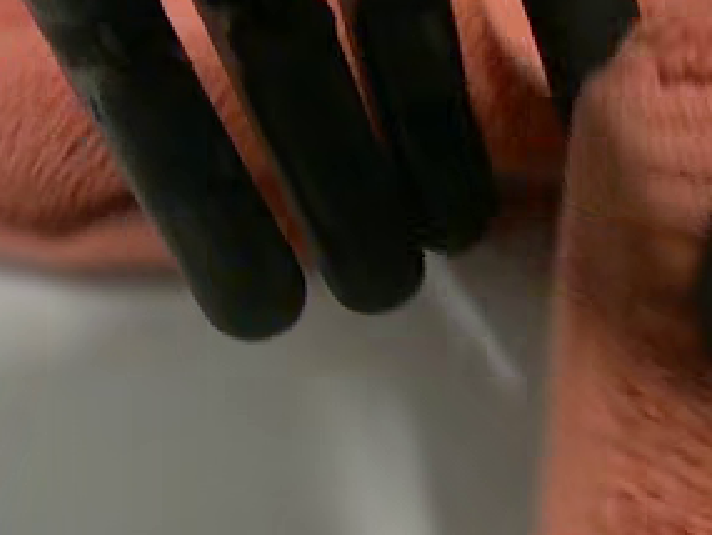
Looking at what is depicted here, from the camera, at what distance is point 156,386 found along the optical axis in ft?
0.568

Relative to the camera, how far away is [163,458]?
0.539ft

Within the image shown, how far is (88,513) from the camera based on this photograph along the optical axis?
15.9cm

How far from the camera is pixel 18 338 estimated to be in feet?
0.599

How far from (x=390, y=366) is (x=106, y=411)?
0.048m

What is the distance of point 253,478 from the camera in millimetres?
160

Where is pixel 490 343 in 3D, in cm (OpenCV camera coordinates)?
(2.4, 1.3, 17.1)

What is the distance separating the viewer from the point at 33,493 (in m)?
0.163

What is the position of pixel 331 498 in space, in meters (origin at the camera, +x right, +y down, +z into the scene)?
(-0.004, 0.037, 0.156)

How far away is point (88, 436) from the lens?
0.168m

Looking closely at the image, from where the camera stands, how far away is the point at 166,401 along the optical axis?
0.562ft

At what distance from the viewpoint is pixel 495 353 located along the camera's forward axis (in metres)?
0.170

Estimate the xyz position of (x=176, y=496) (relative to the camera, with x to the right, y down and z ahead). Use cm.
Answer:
(-2.8, 3.6, 16.0)
